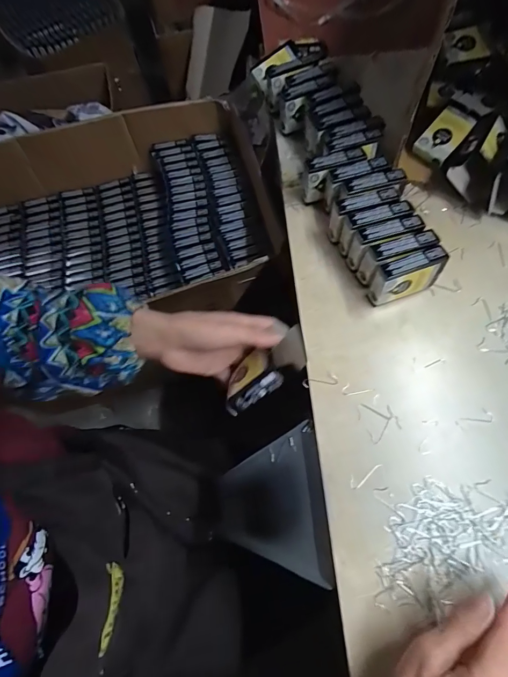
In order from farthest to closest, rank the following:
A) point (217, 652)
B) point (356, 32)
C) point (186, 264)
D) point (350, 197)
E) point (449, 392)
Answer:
point (356, 32) > point (186, 264) > point (217, 652) > point (350, 197) > point (449, 392)

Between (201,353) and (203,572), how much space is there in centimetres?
33.0

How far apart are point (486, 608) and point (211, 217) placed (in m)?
0.592

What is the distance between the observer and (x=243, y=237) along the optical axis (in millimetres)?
595

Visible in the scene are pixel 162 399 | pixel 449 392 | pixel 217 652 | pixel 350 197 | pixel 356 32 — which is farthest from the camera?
pixel 162 399

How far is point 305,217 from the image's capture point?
46.9 centimetres

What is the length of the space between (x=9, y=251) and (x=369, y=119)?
0.660 metres

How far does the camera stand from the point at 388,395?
365 mm

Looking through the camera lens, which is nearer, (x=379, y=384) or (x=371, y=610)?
(x=371, y=610)

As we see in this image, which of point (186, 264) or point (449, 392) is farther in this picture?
point (186, 264)

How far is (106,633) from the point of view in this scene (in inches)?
11.75

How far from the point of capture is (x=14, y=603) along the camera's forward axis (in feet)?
0.846

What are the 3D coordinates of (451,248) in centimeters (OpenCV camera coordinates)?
(23.9, -10.9, 43.3)

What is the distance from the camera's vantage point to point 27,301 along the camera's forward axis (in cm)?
36.6

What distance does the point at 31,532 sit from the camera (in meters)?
0.279

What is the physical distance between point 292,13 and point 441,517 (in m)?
0.830

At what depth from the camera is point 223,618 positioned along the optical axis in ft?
1.487

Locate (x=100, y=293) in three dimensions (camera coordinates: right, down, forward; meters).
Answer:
(-0.152, -0.044, 0.354)

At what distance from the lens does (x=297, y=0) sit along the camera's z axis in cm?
65.1

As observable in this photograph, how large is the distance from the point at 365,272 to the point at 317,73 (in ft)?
0.994

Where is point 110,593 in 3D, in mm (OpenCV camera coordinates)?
(-121, 215, 302)

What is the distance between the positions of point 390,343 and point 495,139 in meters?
0.287

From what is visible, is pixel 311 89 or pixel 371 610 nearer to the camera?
pixel 371 610
